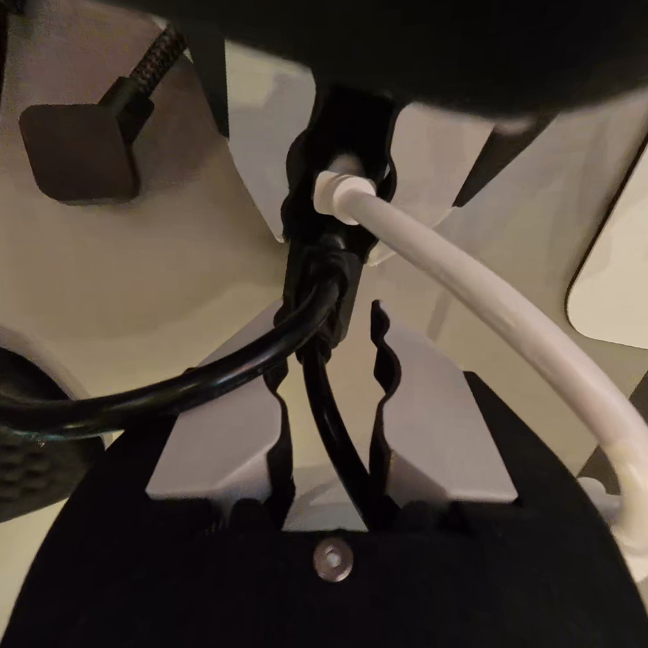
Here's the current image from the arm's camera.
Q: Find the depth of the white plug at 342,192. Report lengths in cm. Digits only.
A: 10.8
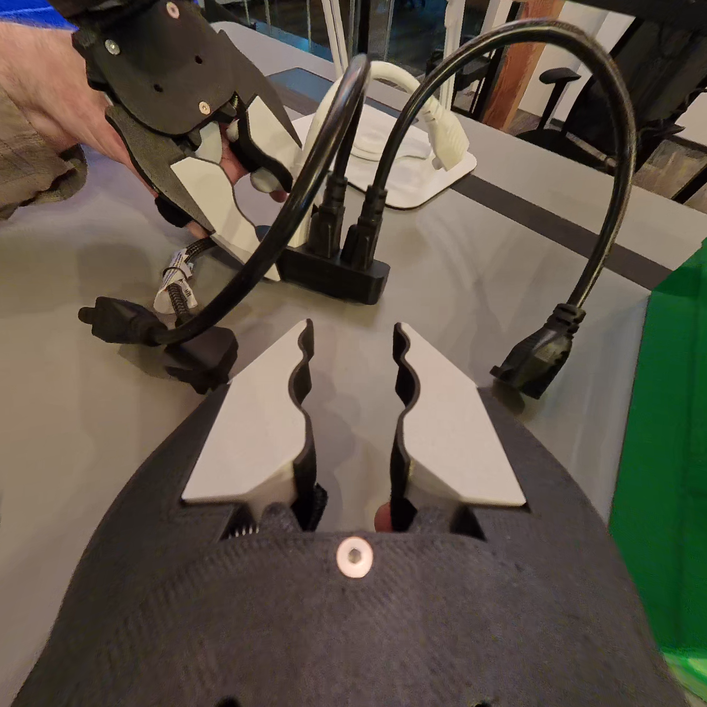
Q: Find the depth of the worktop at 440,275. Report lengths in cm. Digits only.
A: 26.9
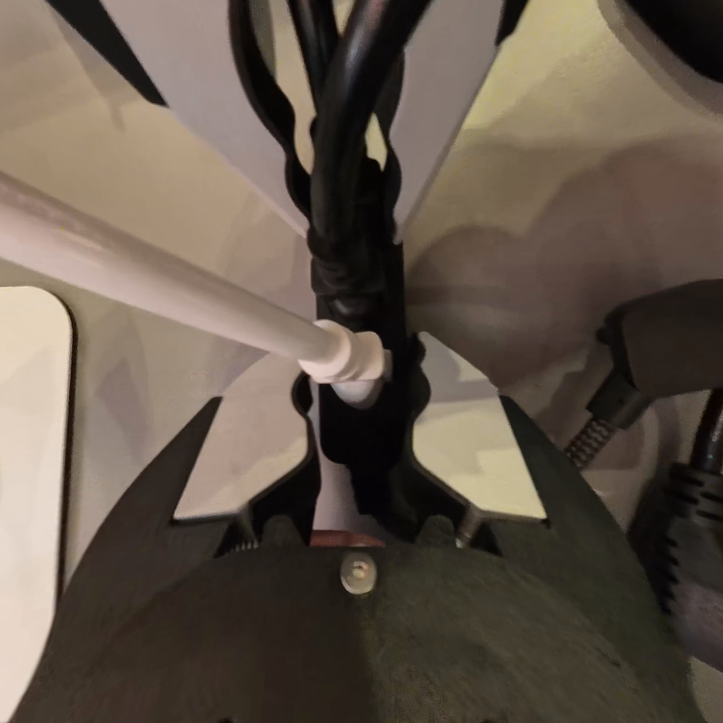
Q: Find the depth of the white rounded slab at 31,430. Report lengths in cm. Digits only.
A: 16.3
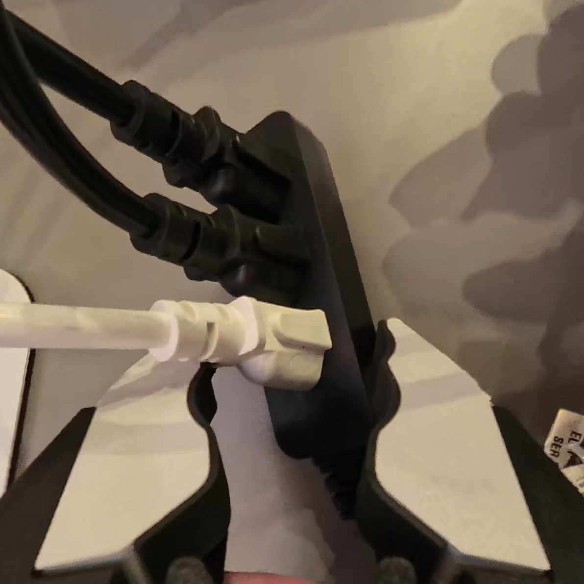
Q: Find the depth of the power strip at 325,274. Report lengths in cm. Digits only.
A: 12.9
